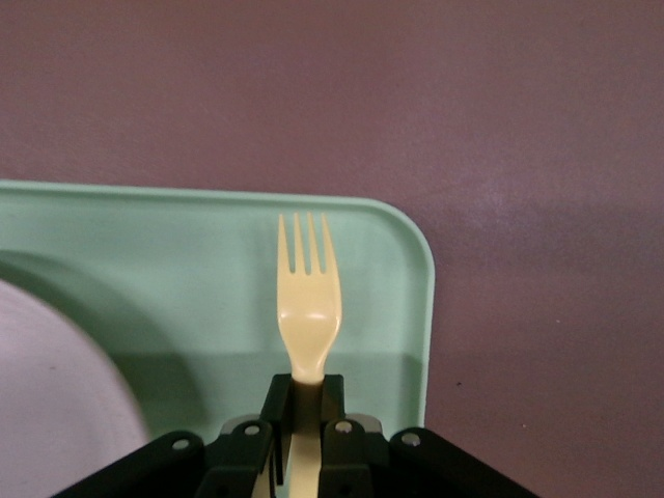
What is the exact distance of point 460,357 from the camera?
19.5cm

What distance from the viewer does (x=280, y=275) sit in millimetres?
163

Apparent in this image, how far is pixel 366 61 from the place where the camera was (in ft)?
0.589

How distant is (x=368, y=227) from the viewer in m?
0.183

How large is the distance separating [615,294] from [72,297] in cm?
25.7

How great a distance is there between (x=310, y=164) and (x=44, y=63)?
12.1 centimetres

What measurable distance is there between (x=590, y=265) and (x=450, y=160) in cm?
8.8

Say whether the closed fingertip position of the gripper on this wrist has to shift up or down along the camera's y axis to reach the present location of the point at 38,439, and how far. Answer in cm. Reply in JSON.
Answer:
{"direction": "down", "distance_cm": 2.6}

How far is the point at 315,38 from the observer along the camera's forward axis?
0.177m

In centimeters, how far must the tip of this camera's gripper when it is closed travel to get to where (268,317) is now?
4.0

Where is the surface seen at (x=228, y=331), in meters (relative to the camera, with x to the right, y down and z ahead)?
(-0.048, 0.037, 0.183)

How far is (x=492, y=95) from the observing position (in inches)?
7.29

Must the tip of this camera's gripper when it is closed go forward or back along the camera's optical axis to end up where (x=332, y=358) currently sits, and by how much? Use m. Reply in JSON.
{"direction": "forward", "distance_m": 0.024}

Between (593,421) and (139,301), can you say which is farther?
(593,421)

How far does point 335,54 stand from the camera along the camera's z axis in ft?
0.585

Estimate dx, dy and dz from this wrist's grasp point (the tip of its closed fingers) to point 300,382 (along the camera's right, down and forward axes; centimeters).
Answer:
(-0.2, -1.1, -1.5)

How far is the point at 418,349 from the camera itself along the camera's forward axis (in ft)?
0.602

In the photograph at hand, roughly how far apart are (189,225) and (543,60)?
0.589 ft

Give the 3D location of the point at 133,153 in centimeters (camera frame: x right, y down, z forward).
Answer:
(-8.8, -4.3, 17.5)

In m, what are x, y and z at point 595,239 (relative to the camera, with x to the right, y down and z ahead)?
(0.128, -0.006, 0.195)

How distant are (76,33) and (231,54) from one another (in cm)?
6.6

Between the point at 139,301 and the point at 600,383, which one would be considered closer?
the point at 139,301

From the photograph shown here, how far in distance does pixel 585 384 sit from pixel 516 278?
0.221 feet

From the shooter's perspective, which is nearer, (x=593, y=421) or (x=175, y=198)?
(x=175, y=198)

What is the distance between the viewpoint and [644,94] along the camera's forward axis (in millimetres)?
191
